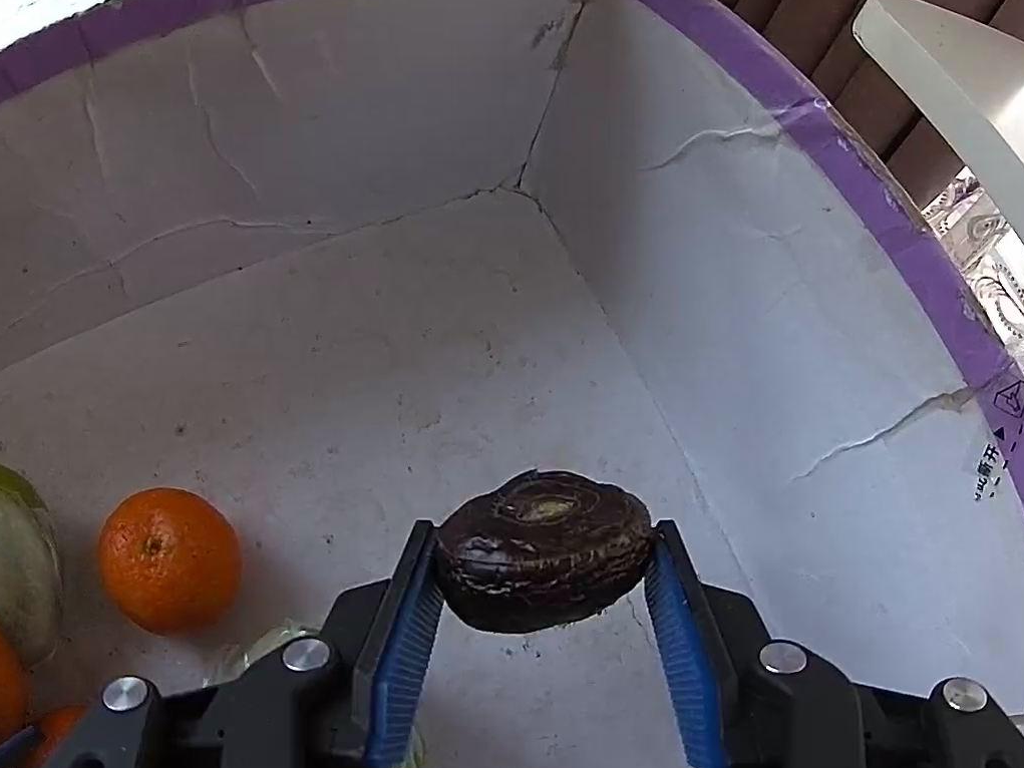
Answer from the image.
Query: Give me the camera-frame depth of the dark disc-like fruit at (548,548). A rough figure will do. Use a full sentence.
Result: The camera depth at the dark disc-like fruit at (548,548) is 4 inches.
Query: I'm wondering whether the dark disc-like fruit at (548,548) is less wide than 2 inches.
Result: Yes.
